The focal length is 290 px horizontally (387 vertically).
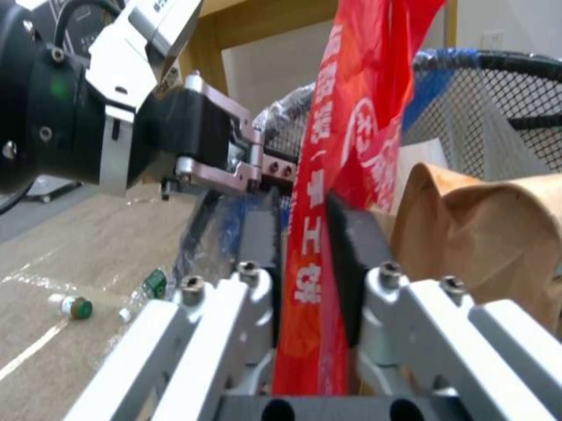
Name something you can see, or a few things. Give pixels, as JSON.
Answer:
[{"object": "red wrapper", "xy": [319, 234]}]

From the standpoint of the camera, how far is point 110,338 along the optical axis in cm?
80.2

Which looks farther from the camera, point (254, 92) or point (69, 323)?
point (254, 92)

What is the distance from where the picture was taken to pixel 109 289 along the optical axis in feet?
3.31

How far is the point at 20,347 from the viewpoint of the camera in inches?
33.28

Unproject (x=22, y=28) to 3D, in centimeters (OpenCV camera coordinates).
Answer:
(-11.2, -5.9, 12.3)

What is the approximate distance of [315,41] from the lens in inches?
67.31

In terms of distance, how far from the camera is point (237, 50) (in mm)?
1976

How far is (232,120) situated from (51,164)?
0.09 meters

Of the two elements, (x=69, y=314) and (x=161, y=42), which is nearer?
(x=161, y=42)

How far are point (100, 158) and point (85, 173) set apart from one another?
0.039 ft

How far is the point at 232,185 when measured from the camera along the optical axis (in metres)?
0.16

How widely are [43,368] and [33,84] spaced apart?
91.1cm

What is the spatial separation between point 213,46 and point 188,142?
79.02 inches

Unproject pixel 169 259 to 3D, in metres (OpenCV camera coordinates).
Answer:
(-0.433, 0.142, 1.092)

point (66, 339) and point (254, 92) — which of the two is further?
point (254, 92)

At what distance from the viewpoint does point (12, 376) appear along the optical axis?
761 mm

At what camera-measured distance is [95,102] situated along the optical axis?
0.432ft
